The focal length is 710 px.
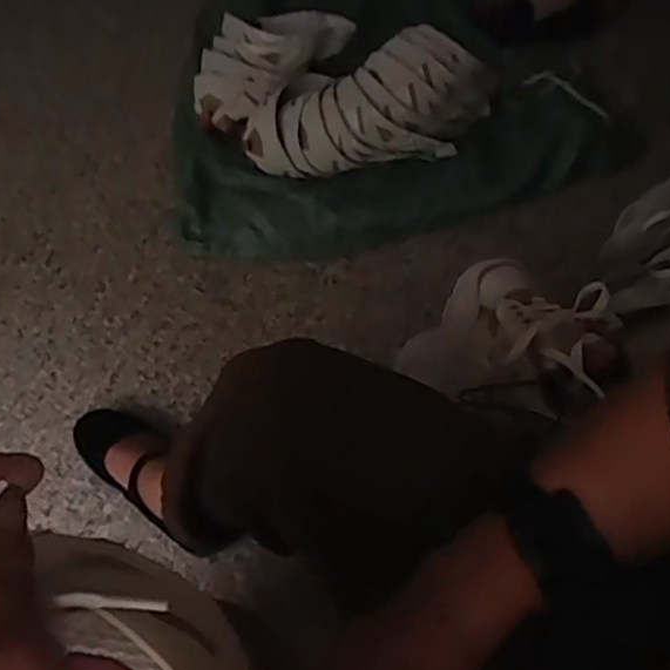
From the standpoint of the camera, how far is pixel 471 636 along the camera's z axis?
0.33 metres

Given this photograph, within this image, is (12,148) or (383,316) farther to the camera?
(12,148)

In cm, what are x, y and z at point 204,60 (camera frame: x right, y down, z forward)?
(-21.9, -46.1, 118.8)

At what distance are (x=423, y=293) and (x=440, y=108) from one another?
0.930 ft

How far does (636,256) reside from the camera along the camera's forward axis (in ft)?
2.96

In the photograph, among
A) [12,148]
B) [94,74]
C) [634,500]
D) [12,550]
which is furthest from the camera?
[94,74]

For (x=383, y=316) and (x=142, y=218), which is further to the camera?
(x=142, y=218)

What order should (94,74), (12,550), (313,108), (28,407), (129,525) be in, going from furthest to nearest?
(94,74) → (313,108) → (28,407) → (129,525) → (12,550)

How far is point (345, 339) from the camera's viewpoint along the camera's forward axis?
100.4 cm

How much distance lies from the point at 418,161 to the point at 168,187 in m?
0.40

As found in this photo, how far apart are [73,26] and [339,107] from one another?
74.8 centimetres

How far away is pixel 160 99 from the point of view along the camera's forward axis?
4.298 feet

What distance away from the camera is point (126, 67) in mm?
1416

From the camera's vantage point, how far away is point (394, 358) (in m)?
0.97

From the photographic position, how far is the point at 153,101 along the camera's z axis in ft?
4.32

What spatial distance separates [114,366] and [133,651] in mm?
799

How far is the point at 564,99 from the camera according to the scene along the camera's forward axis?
3.432 ft

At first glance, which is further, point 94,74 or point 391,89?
point 94,74

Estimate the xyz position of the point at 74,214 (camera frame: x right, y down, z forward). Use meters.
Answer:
(-0.420, -0.195, 1.141)

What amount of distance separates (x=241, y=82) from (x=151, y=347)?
0.47 metres

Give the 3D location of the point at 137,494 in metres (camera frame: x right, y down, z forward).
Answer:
(-0.222, 0.179, 0.797)

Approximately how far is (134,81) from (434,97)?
64.8 cm

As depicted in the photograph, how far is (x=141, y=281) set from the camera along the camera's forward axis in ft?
3.48
